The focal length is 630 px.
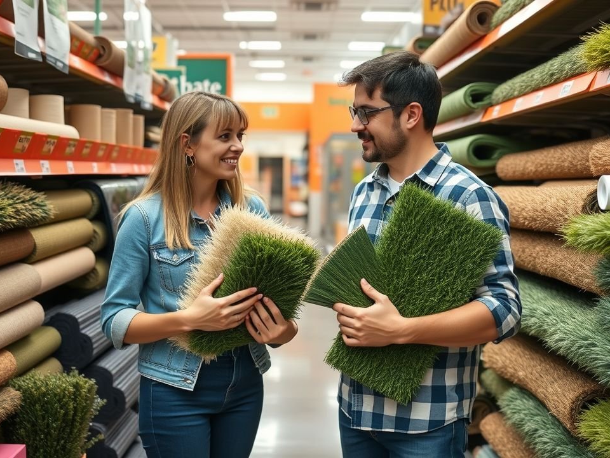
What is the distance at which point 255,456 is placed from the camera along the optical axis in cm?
346

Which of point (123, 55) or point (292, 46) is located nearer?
point (123, 55)

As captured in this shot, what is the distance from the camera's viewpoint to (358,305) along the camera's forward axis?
1.40 m

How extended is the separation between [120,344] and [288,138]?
789 inches

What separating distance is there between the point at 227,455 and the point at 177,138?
88 cm

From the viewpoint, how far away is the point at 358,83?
1617 millimetres

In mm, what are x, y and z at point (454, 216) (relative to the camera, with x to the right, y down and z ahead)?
(318, -26, 1342)

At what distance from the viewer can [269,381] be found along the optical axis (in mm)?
4836

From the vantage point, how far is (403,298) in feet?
4.57

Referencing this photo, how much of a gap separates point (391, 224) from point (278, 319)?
352 millimetres

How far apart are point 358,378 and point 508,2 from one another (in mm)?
1560

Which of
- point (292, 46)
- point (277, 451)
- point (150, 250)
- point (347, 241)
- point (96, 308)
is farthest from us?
point (292, 46)

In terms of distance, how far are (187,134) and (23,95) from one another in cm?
83

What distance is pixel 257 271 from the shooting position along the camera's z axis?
1.40 metres

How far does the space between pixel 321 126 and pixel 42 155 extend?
532 inches

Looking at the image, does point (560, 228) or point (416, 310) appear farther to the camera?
point (560, 228)

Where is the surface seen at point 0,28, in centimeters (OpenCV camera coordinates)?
(-89, -59, 187)

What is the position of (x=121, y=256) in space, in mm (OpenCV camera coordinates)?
(-479, 70, 1648)

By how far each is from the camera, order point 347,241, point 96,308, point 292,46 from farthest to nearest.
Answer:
point 292,46
point 96,308
point 347,241

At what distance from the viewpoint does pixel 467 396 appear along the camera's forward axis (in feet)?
5.09

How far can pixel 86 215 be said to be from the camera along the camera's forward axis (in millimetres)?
2878

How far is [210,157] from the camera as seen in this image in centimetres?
173

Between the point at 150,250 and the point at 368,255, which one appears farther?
the point at 150,250
